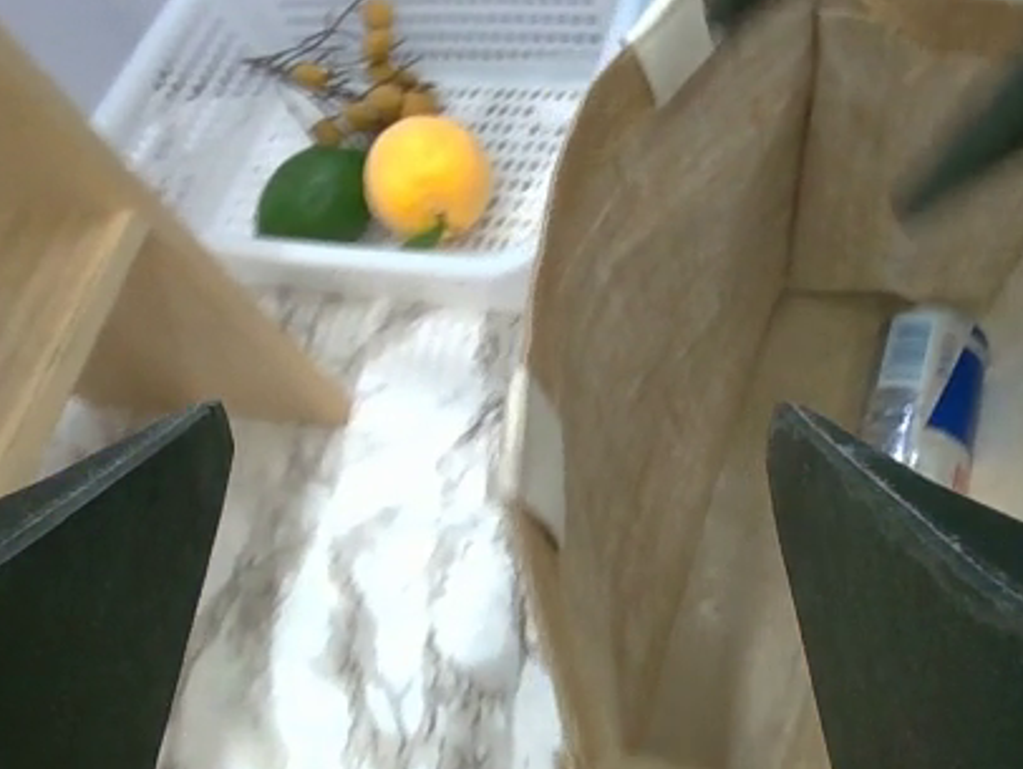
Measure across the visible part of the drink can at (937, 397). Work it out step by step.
True size ≈ 4.6 cm
Edge pixels: (876, 388), (978, 403)
Size in the image = √((978 - 876)² + (403 - 388)²) = 103 px
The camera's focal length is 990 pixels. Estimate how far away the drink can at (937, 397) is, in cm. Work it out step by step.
Distance from the camera = focal length · true size / size in the image = 990 · 4.6 / 103 = 44.2 cm
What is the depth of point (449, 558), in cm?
52.9
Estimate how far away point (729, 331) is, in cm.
48.3
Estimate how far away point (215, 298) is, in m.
0.480
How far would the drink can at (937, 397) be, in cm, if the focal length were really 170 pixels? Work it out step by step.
Distance from the camera = focal length · true size / size in the image = 170 · 4.6 / 103 = 7.6 cm
